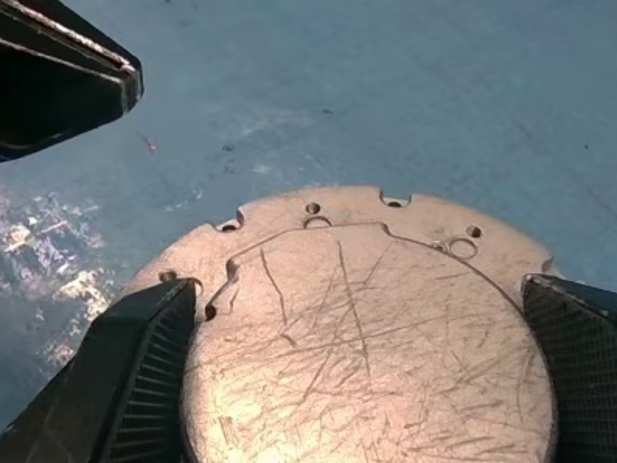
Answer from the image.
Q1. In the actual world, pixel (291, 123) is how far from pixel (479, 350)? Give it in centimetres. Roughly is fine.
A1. 12 centimetres

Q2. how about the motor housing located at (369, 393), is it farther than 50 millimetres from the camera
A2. yes

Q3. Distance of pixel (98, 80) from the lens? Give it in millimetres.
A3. 82 millimetres

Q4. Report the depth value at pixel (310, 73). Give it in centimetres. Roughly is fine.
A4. 21 centimetres

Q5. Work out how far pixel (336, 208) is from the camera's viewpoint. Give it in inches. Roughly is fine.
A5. 5 inches

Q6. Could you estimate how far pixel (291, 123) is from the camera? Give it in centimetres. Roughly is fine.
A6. 20 centimetres

